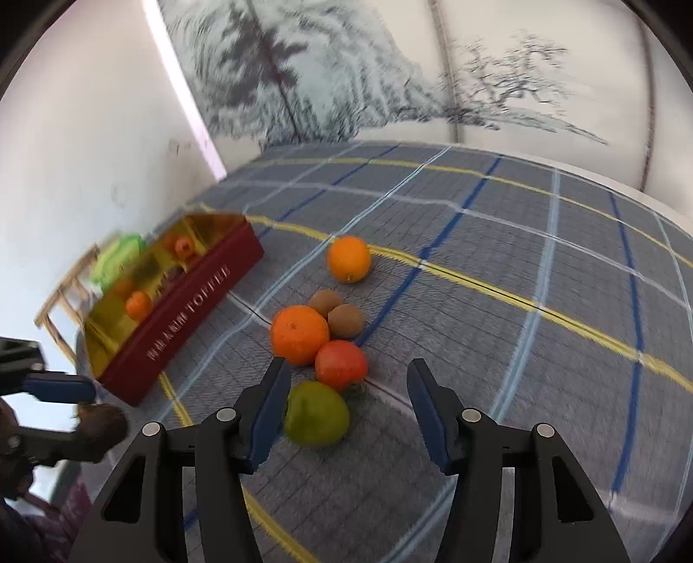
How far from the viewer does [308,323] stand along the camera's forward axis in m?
0.167

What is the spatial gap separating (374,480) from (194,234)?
40.2 centimetres

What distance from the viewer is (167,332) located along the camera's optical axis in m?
0.204

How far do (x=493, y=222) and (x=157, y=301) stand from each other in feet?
1.094

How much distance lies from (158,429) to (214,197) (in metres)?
0.582

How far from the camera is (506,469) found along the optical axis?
0.101 m

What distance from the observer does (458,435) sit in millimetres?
68

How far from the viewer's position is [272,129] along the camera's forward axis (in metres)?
0.769

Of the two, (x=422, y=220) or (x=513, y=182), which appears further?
(x=513, y=182)

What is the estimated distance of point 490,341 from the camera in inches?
6.21

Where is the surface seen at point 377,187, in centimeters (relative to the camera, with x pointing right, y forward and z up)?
(4.3, 34.7, 14.6)

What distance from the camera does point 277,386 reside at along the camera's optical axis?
3.72 inches

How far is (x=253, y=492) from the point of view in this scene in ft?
0.396

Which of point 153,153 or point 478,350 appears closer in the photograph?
point 478,350

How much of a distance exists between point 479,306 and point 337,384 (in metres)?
0.116

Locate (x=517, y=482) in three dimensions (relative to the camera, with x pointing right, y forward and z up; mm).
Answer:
(53, 54, -59)

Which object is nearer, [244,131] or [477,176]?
[477,176]
